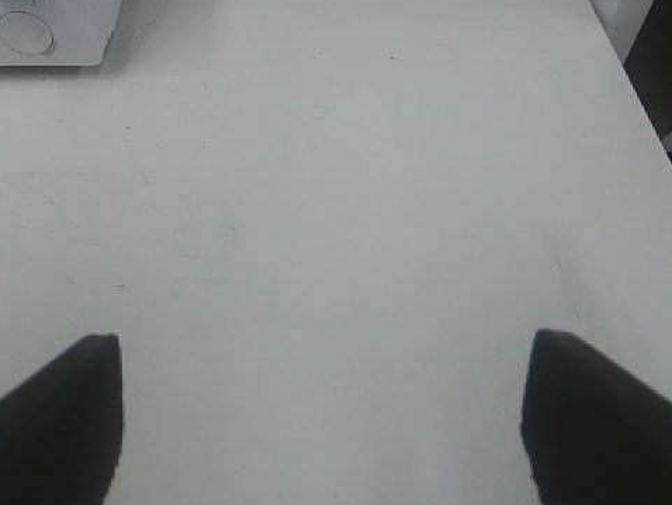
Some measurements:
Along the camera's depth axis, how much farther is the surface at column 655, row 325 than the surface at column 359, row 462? 5.5 centimetres more distance.
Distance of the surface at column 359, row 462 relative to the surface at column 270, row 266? About 12.6 centimetres.
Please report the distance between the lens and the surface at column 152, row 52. 53.6 centimetres from the camera.
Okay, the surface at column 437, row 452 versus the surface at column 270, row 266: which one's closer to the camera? Going with the surface at column 437, row 452.
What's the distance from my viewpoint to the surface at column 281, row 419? Approximately 37.0 centimetres.
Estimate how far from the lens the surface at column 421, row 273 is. Somewhere near 42.6 centimetres.
